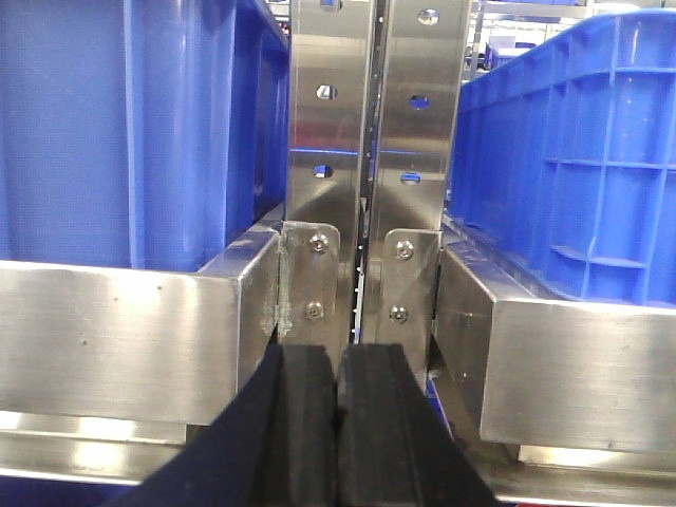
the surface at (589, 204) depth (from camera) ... 288 millimetres
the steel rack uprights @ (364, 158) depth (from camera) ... 336 millimetres
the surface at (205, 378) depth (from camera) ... 233 millimetres
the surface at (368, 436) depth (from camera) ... 80 millimetres
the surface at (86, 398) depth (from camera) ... 235 millimetres
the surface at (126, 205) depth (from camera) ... 265 millimetres
